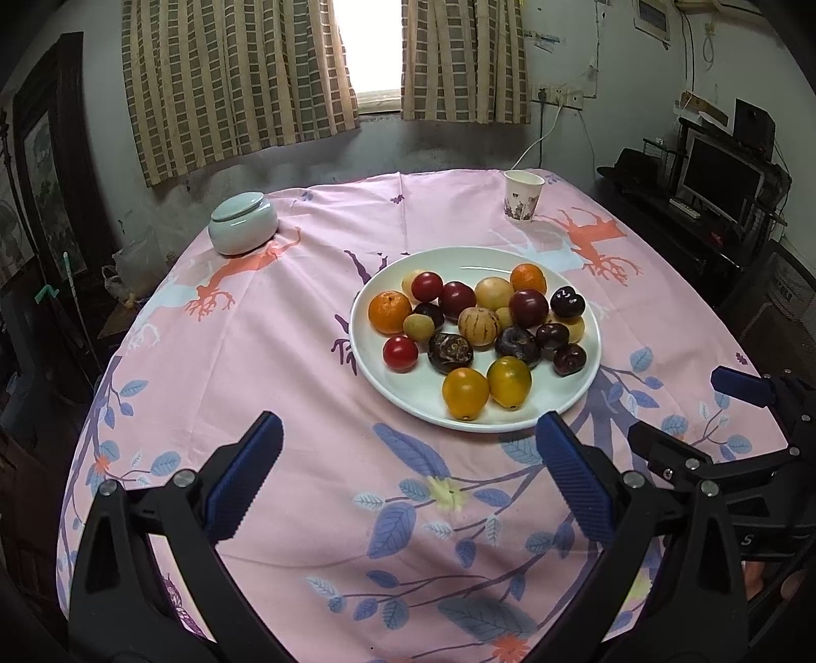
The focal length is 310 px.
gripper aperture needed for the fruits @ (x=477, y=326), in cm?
About 4.2 cm across.
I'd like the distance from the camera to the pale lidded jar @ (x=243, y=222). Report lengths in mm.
I'd estimate 468 mm.
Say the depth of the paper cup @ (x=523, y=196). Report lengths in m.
Maybe 0.467 m.
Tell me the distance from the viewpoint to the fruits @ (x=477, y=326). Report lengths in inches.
Around 11.1 in.
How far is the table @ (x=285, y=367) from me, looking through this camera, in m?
0.307 m or so.
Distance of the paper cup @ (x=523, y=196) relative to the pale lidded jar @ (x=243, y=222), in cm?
It's about 47.6 cm.
